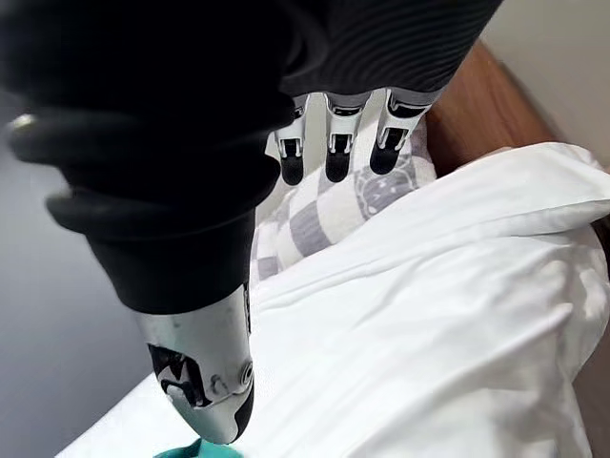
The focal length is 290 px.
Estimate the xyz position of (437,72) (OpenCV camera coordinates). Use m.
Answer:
(0.038, -0.046, 0.079)

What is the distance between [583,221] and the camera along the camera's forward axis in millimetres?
287

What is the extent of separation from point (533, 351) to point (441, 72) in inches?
8.43

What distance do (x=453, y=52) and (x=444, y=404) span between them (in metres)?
0.191

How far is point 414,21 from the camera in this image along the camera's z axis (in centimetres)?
6.2

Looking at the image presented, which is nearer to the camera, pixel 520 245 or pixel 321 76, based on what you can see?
pixel 321 76

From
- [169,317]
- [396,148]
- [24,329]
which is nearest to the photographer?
[169,317]

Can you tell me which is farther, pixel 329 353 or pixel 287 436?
pixel 329 353

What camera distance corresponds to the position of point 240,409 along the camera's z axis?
82 millimetres

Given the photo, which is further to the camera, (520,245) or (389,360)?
(520,245)

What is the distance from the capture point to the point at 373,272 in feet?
1.338

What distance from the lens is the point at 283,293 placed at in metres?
0.665

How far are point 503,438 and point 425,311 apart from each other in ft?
0.347

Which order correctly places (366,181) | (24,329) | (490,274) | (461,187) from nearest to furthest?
(490,274)
(461,187)
(366,181)
(24,329)

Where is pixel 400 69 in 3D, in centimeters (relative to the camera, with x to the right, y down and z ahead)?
(2.7, -4.5, 7.6)

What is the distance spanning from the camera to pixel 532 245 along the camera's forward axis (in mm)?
294

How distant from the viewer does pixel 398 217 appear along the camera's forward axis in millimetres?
492

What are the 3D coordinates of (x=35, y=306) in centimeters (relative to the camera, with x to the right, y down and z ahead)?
(-101.1, 25.7, 109.4)

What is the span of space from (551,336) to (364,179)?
1.679 feet

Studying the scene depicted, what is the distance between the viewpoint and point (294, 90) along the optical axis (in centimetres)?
7.2

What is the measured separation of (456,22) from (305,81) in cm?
3.5

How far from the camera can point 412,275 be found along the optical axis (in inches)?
12.98

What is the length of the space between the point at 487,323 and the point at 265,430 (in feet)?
0.683
